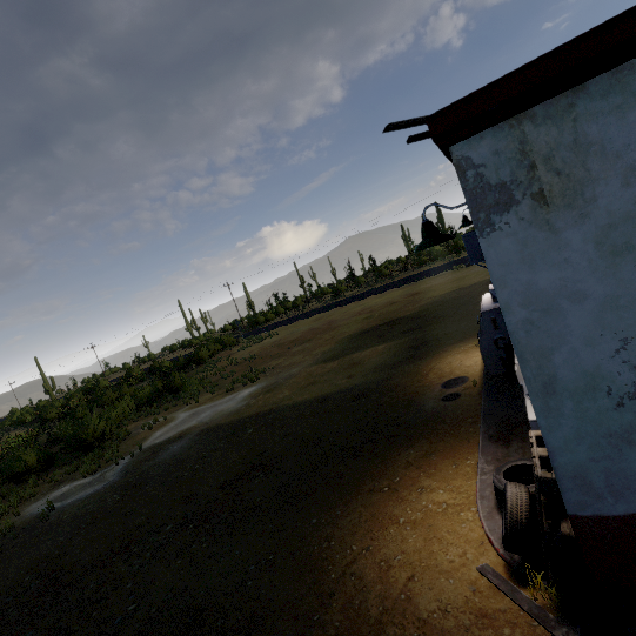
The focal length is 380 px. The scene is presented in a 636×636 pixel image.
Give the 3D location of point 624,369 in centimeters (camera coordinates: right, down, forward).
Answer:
(223, 38, 281)

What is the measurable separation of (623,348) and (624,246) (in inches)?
28.9

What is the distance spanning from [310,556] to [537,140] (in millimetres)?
5487

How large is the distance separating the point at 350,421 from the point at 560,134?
26.1 ft

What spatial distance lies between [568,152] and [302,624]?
521cm

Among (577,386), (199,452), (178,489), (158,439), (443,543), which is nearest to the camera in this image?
(577,386)

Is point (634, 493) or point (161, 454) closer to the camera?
point (634, 493)

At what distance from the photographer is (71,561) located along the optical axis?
8030 mm

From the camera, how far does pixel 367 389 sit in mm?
11562

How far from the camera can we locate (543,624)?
3.26 m

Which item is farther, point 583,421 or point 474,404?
point 474,404

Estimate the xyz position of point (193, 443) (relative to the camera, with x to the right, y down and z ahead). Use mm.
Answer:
(-4470, 4508, 13283)

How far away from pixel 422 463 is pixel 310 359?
1375 cm

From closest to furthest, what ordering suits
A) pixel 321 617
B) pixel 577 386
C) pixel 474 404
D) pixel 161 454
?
pixel 577 386 → pixel 321 617 → pixel 474 404 → pixel 161 454

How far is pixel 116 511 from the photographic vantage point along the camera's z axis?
9.84 meters

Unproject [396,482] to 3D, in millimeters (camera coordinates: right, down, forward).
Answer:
(1270, 2686, 6156)

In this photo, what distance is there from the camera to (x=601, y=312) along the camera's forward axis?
2.78 meters

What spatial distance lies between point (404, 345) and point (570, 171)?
41.5ft

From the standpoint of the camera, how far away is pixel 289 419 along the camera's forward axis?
11.8 metres

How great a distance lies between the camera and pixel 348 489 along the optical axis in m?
6.57

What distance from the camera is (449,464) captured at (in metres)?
6.05

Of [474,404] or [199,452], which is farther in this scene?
[199,452]

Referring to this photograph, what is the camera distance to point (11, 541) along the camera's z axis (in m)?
10.9
